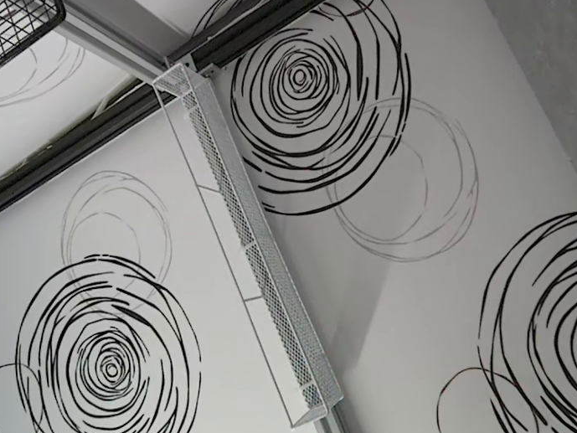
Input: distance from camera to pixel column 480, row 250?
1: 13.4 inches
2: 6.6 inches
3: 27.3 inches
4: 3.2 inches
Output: 3
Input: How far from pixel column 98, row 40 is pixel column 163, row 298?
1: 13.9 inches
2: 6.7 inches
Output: 1
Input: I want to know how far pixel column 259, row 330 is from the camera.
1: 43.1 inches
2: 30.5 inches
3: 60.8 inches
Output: 2
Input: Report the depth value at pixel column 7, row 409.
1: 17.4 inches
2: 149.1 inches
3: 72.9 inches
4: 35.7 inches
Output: 4
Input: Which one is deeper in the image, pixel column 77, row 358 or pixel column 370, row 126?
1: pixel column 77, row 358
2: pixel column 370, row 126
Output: 1
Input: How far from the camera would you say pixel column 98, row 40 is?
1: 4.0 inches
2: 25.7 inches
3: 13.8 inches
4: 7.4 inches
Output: 2
